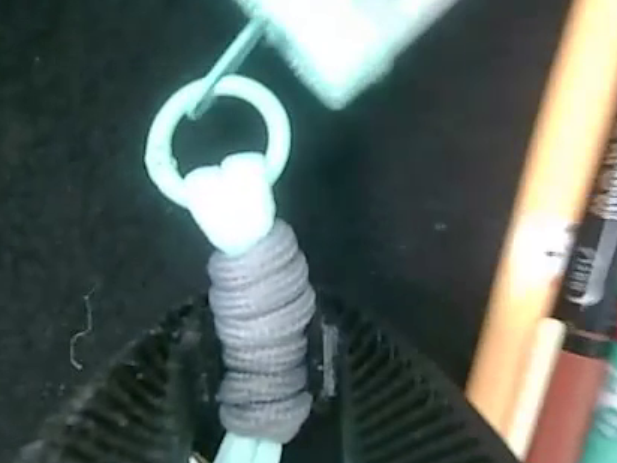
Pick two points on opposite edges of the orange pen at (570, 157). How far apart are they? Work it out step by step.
True size ≈ 1.3 cm
Endpoints: (529, 146), (598, 165)
Apparent size = √((598 − 529)² + (165 − 146)²) = 72 px
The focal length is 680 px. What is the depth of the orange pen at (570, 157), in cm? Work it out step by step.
Distance = focal length × true size / apparent size = 680 × 1.3 / 72 = 12.3 cm
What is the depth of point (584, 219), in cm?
13.2
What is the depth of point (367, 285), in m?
0.14
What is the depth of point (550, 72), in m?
0.13
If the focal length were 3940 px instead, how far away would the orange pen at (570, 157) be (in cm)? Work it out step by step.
Distance = focal length × true size / apparent size = 3940 × 1.3 / 72 = 71.1 cm
